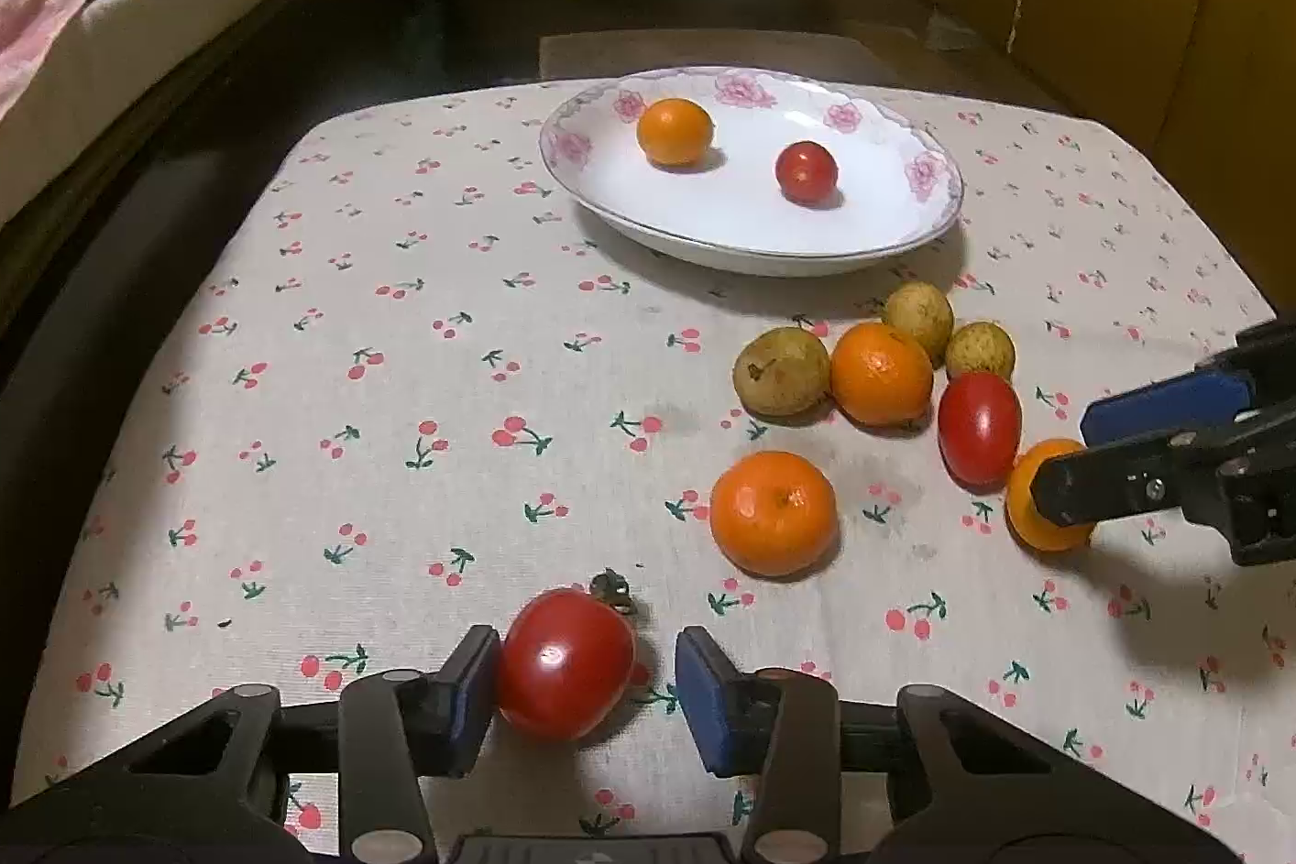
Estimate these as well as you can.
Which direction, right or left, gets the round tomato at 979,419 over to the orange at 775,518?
Left
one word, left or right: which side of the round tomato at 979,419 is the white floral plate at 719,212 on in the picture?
Left
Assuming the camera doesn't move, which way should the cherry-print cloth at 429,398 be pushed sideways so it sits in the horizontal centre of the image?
Right
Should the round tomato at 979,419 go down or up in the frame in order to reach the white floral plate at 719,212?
Up
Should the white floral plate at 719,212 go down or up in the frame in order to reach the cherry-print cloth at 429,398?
Down
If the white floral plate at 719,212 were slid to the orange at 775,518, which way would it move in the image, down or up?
Down
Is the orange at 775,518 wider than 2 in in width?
No
